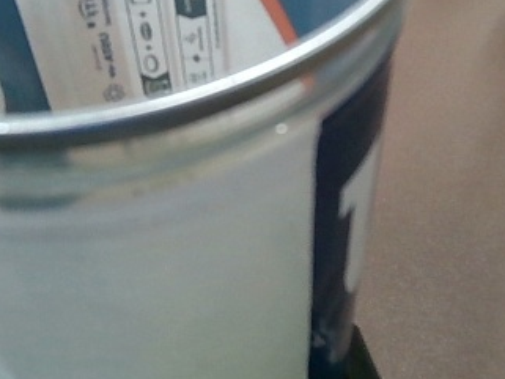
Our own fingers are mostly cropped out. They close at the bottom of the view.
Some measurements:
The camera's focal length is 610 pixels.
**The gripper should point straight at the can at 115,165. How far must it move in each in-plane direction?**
0.1 centimeters to the left, 6.8 centimeters up.

